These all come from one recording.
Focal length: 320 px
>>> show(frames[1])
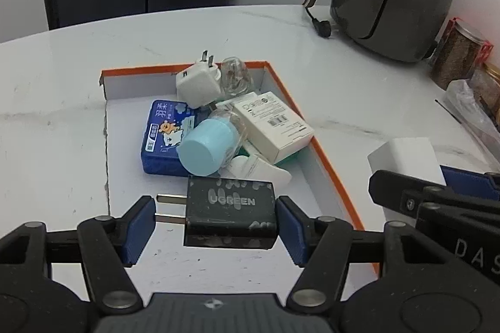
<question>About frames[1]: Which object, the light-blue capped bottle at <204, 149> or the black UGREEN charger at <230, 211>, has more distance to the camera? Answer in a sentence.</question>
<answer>Seen from the camera, of the light-blue capped bottle at <204, 149> and the black UGREEN charger at <230, 211> the further one is the light-blue capped bottle.</answer>
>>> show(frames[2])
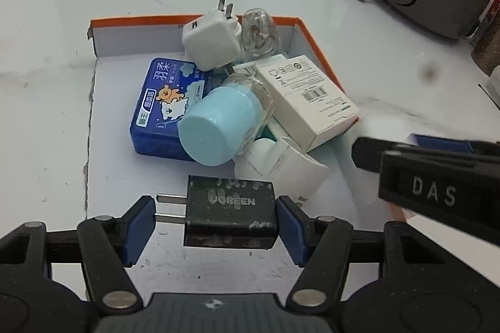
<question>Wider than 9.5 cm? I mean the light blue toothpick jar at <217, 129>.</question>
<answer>No</answer>
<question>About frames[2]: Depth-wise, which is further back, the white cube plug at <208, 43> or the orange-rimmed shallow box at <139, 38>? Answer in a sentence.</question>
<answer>Between the white cube plug at <208, 43> and the orange-rimmed shallow box at <139, 38>, the greater distance from the camera belongs to the orange-rimmed shallow box.</answer>
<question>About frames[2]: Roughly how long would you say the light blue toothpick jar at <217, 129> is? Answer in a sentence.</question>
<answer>From one end to the other, the light blue toothpick jar at <217, 129> is roughly 6.3 cm.</answer>
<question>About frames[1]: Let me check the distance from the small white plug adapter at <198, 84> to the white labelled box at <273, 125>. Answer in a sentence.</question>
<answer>Taking depth into account, the small white plug adapter at <198, 84> and the white labelled box at <273, 125> are 9.3 cm apart.</answer>
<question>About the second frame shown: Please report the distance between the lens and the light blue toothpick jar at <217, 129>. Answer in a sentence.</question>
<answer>The light blue toothpick jar at <217, 129> appears at a camera distance of 20.0 cm.</answer>
